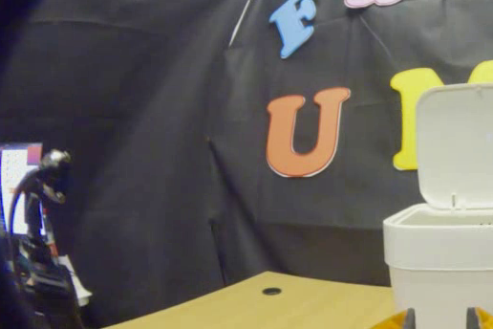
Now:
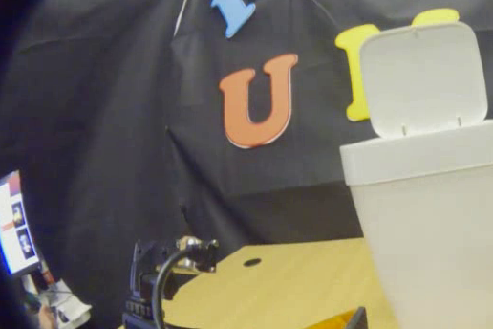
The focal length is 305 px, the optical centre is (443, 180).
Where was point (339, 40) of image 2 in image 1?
[395, 81]
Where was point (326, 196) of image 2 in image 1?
[359, 240]
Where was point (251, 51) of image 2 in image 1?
[304, 75]
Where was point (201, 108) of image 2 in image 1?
[245, 126]
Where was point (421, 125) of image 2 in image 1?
[473, 195]
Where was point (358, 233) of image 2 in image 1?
[386, 282]
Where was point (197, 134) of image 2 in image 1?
[237, 151]
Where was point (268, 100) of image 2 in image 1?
[315, 133]
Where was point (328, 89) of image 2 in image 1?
[377, 132]
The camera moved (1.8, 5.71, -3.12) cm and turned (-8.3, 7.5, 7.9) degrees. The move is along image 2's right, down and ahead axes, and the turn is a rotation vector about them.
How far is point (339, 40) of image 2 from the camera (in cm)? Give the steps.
In image 1: (395, 81)
Lens distortion: too large to triangulate
Estimated depth ≈ 74.4 cm
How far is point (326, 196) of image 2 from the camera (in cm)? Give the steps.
In image 1: (359, 240)
Lens distortion: too large to triangulate
Estimated depth ≈ 80.8 cm
